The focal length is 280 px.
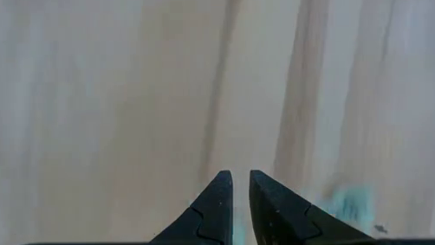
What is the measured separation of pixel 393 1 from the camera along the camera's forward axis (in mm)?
204

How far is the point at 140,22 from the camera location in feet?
0.506

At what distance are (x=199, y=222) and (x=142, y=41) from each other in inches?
4.66

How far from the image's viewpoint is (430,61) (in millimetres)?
214

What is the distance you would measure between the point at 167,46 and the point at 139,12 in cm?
2.3

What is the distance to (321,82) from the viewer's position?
7.33 inches

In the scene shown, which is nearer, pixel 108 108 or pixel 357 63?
pixel 108 108

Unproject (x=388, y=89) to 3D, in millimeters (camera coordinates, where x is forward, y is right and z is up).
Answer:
(202, 122, 23)

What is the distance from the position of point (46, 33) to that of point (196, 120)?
89 millimetres

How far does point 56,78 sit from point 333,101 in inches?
6.56

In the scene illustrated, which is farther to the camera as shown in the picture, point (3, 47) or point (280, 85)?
point (280, 85)

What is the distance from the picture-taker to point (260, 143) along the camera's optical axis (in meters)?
0.174

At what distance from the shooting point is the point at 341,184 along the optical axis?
191 mm

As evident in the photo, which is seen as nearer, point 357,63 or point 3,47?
point 3,47

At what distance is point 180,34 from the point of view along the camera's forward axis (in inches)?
6.31

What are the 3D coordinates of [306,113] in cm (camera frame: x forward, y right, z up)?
(18.3, 5.7, 0.5)

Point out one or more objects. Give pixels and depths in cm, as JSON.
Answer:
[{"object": "blurred sachet", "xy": [354, 204], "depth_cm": 19.3}]

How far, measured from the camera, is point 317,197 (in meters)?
0.185
